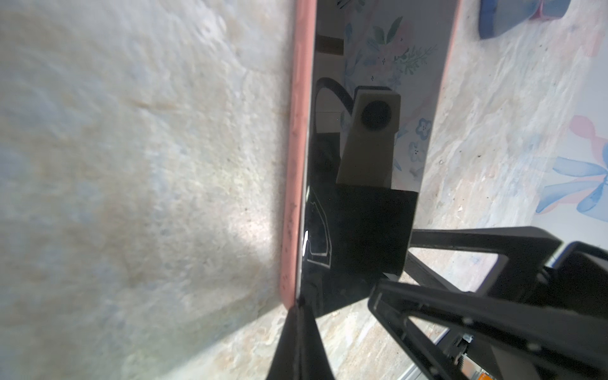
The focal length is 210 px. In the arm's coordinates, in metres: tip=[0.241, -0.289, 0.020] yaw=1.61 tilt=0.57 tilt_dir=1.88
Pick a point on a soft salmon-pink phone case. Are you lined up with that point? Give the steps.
Soft salmon-pink phone case: pixel (300, 54)
Where the gripper would land: (283, 299)
Offset right in the picture: about 0.007 m
Offset up in the picture: about 0.098 m
Picture right, in the arm's axes = (cos(yaw), sin(yaw)) = (cos(1.61), sin(1.61)) = (-0.039, 0.999)
Picture up, in the arm's axes = (-sin(yaw), cos(yaw)) = (-0.999, -0.039)
Move = offset right * picture right + offset up * picture up = 0.007 * (-0.039, 0.999) + 0.098 * (-0.999, -0.039) = (-0.098, 0.003) m
Target = tip + move = (0.241, -0.289) + (-0.098, 0.003) = (0.143, -0.286) m
Distance to move = sqrt((-0.098)^2 + 0.003^2) = 0.098 m
Lined up (within 0.02 m)? 0.098 >= 0.02, so no
